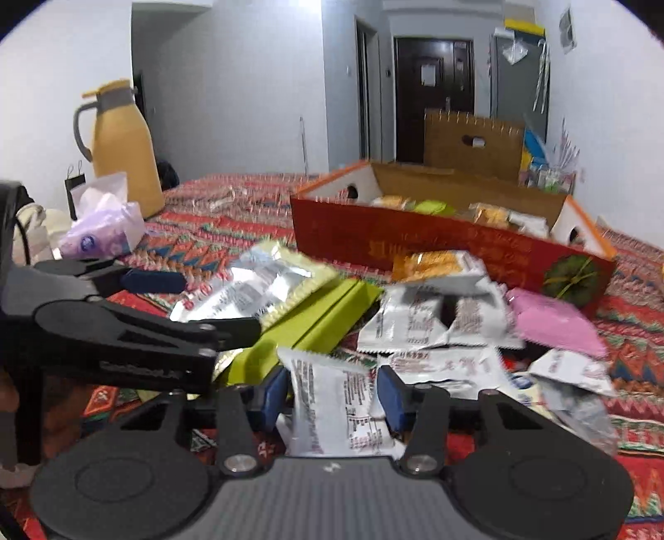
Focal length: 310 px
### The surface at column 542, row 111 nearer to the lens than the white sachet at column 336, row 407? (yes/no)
No.

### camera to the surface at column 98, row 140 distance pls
The depth is 40.4 cm.

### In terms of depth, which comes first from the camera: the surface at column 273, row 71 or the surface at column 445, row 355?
The nearer one is the surface at column 445, row 355.

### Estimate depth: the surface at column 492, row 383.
15.3 cm or so.

